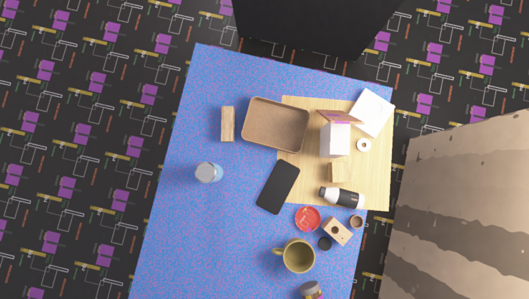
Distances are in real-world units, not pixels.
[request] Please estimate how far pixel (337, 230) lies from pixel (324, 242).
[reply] about 49 mm
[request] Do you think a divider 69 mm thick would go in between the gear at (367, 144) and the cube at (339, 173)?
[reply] no
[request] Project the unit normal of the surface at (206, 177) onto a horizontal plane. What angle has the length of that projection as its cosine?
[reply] about 90°
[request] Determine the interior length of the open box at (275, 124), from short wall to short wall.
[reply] about 166 mm
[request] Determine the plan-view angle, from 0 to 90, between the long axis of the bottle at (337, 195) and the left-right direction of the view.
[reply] about 15°
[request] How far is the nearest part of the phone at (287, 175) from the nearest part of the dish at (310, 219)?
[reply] about 43 mm
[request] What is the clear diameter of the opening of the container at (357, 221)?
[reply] about 32 mm
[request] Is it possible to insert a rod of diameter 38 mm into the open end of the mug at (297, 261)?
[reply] yes
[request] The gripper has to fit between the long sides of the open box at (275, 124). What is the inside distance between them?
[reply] about 122 mm
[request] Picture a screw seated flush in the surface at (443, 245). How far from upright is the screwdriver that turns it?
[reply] about 90°
